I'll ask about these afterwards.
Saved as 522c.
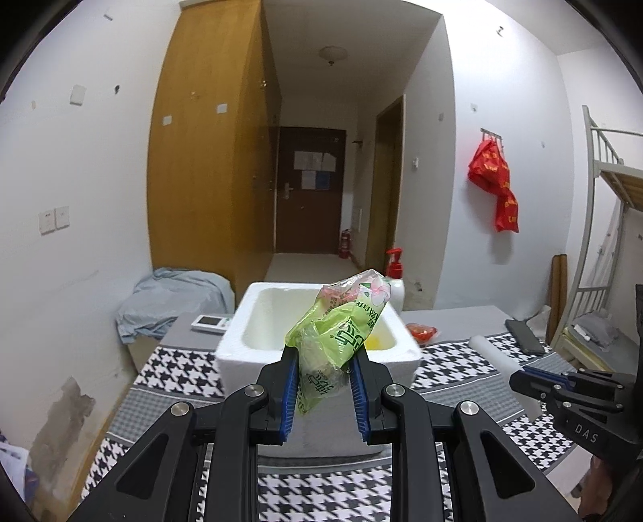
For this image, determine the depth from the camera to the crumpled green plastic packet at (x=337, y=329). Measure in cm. 10.3 cm.
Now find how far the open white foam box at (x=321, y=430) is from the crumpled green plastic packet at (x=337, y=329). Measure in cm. 17.5 cm.
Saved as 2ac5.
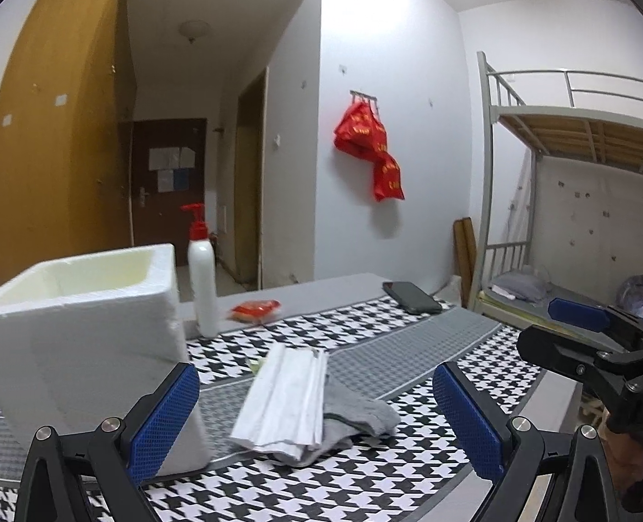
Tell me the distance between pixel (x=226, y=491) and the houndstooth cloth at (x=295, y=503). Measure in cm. 5.5 cm.
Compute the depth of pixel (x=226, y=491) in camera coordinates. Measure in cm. 15.5 cm.
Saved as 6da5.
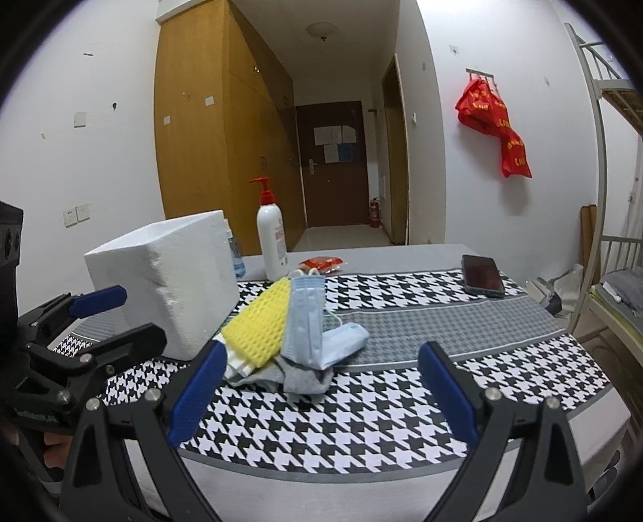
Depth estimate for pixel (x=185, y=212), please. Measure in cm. 148.8 cm.
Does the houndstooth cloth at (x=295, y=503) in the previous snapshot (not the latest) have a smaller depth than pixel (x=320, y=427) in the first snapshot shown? Yes.
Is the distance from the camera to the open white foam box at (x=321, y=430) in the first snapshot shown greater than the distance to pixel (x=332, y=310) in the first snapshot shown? Yes.
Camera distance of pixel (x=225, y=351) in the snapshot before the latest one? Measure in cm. 36.4 cm.
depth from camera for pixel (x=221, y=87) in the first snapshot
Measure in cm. 101.2 cm.
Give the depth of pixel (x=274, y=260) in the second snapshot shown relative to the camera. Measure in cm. 206.1 cm.
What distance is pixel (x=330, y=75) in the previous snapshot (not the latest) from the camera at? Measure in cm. 135.1 cm.
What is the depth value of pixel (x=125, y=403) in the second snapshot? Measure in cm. 13.3 cm.
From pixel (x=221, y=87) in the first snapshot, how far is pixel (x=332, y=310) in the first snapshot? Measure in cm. 155.8 cm.
